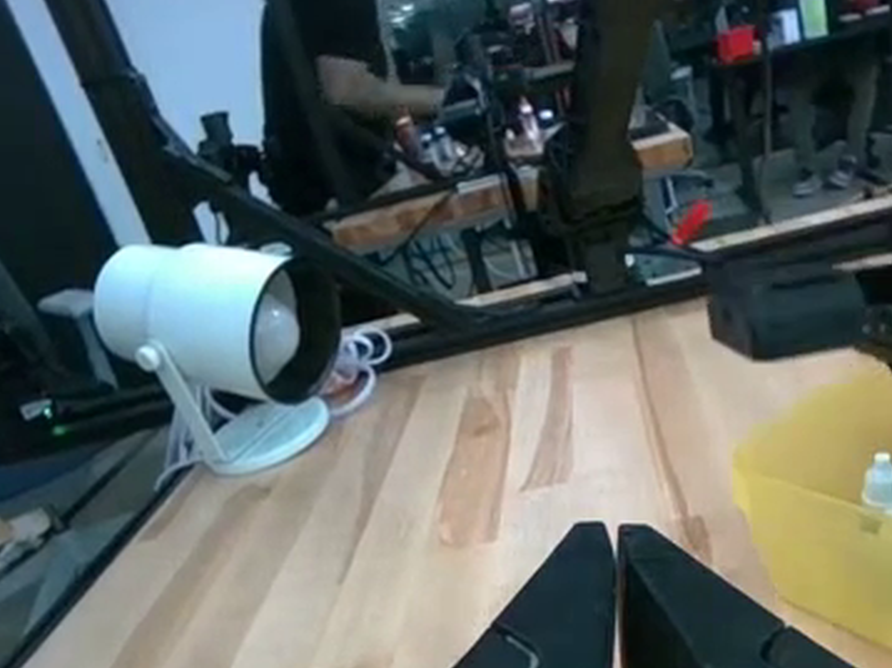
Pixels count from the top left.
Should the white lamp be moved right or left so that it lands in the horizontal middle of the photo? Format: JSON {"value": "right"}
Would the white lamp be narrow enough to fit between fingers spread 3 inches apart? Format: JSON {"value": false}
